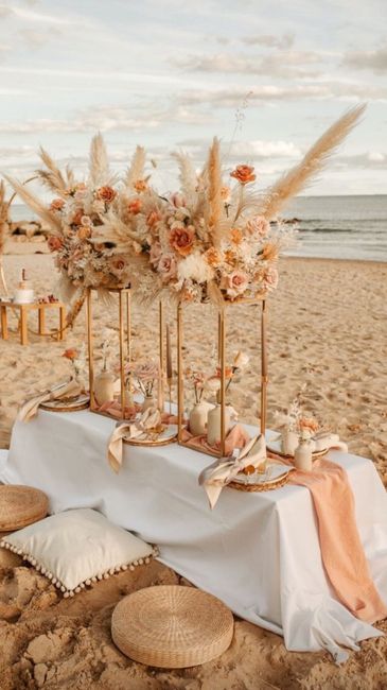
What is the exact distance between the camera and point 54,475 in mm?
4871

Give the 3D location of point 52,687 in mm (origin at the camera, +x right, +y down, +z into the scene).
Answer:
(-602, 1460, 2957)

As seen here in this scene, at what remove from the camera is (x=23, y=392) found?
738cm

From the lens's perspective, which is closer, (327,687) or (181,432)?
(327,687)

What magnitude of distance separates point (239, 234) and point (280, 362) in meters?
5.47

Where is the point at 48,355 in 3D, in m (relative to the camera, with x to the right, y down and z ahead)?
(-1.91, 0.13, 9.12)

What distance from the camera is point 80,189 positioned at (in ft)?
14.2

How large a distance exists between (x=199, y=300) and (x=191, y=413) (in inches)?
33.9

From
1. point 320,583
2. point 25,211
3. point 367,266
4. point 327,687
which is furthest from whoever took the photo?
point 25,211

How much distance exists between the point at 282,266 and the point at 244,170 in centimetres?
1792

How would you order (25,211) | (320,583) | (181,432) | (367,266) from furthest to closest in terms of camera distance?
(25,211) → (367,266) → (181,432) → (320,583)

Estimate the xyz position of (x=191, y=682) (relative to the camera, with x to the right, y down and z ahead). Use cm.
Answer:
(-1, 146, 301)

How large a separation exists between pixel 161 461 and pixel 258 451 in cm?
63

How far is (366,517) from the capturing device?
12.9 feet

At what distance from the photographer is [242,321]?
1161 cm

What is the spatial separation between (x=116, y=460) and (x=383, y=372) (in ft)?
16.3

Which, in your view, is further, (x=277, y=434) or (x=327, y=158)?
(x=277, y=434)

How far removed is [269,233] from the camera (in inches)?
140

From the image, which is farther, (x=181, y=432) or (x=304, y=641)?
(x=181, y=432)

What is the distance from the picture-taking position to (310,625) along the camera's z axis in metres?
3.27

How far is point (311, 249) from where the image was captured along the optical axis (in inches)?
1162

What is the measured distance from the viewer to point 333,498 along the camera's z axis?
366cm

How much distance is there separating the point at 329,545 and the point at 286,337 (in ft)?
22.7
